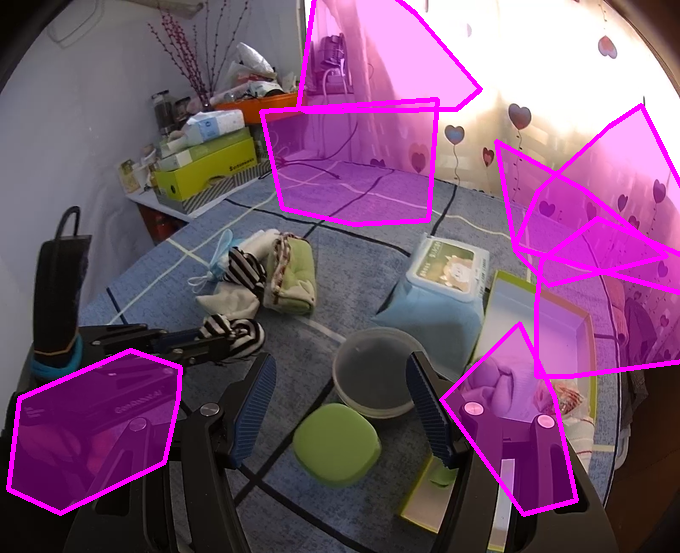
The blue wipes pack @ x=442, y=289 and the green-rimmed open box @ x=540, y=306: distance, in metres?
Around 0.178 m
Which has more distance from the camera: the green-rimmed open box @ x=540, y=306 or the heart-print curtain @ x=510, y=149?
The heart-print curtain
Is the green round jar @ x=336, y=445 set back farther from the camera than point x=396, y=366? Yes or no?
No
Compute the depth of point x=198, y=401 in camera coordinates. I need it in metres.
Around 0.214 m
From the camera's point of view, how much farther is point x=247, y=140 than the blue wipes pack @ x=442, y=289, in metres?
Around 0.424 m
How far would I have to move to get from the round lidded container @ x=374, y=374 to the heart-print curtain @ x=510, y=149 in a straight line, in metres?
Around 0.631 m
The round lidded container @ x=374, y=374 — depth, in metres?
Around 0.176 m
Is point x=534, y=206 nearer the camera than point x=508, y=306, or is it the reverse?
Point x=508, y=306
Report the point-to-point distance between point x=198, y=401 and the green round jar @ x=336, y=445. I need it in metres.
Around 0.157 m
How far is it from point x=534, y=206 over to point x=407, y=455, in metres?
Around 0.625 m
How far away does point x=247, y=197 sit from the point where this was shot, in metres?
Around 0.517 m
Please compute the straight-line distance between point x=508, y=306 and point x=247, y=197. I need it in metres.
Around 0.523 m
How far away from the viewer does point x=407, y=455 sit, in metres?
Around 0.175 m
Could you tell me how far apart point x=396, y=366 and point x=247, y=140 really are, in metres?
Around 0.723 m
